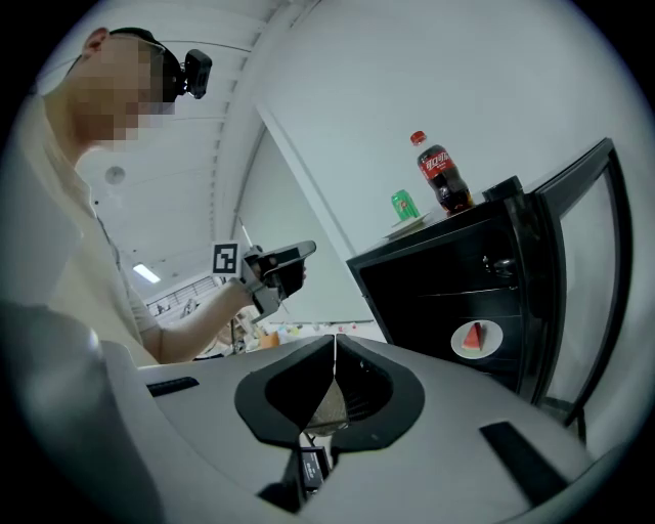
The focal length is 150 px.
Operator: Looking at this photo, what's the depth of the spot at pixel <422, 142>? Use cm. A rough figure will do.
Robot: The range from the camera to the spot at pixel <422, 142> is 23 centimetres.
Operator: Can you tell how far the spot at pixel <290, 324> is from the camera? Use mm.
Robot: From the viewpoint of this photo, the spot at pixel <290, 324> is 2305 millimetres away.
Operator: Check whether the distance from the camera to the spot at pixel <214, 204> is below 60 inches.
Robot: No.
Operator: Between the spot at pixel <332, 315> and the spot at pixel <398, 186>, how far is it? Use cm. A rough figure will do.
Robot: The 3D distance between the spot at pixel <398, 186> and the spot at pixel <332, 315> comes to 133 centimetres.
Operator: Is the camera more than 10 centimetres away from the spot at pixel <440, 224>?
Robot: Yes.
